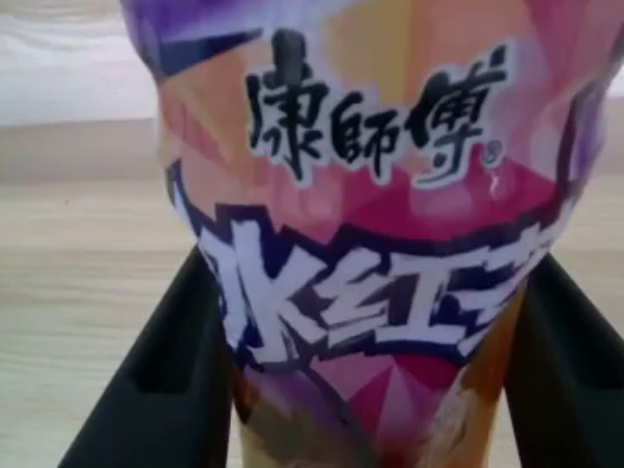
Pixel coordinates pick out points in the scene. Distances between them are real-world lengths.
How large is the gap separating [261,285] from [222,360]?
0.024m

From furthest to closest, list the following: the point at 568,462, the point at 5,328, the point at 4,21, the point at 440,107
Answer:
the point at 4,21
the point at 5,328
the point at 568,462
the point at 440,107

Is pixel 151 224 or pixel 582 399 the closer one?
pixel 582 399

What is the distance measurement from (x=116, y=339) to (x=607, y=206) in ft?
0.799

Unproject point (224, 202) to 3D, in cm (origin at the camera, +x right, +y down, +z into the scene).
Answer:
(-1.0, -0.4, 6.6)

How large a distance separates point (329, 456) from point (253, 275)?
1.43 inches

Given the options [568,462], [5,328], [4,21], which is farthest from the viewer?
[4,21]

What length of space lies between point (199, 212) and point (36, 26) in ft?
1.636

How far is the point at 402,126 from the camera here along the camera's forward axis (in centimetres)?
5.6

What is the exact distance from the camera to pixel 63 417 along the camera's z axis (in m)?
0.203

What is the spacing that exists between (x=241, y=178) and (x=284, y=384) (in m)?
0.034

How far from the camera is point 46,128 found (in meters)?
0.517

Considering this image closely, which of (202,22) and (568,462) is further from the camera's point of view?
(568,462)

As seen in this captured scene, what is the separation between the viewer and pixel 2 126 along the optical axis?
541mm

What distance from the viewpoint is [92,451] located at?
2.77 inches

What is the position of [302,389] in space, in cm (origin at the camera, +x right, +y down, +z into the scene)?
(-0.1, 2.3, 8.1)

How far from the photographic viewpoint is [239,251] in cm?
6.9

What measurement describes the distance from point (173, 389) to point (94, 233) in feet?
0.864

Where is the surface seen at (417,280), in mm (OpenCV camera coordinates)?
(13, 6, 67)

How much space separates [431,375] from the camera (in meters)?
0.077

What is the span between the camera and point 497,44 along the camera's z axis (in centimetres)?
5.2

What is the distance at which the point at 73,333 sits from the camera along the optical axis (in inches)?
9.69
